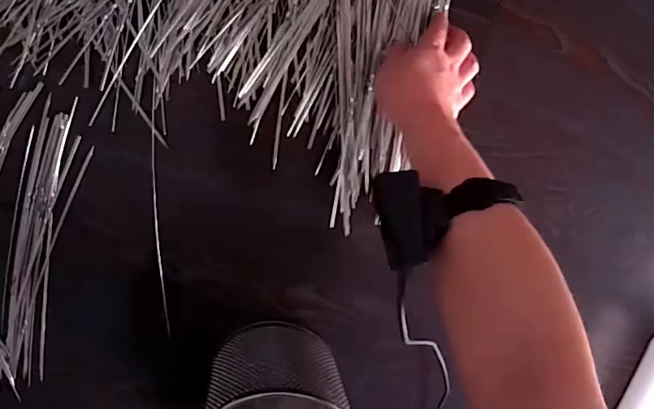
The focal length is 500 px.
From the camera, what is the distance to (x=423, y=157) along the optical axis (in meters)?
0.40

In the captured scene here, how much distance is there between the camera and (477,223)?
331mm

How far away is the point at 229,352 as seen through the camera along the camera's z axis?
1.650 feet

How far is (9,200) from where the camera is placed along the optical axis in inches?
18.47

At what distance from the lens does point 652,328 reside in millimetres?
666

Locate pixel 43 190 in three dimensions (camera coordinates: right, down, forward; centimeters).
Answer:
(-30.6, -1.4, 47.4)

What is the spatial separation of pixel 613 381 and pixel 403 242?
23.67 inches

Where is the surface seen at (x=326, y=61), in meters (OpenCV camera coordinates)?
(-0.001, -0.146, 0.494)

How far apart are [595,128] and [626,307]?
0.942 ft

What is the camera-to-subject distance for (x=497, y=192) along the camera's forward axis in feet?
1.16

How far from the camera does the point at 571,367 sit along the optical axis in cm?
26.3

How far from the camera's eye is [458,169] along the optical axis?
14.34 inches

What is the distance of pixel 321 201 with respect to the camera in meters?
0.52

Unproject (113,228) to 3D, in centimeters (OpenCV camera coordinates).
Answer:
(-22.5, 2.6, 49.2)
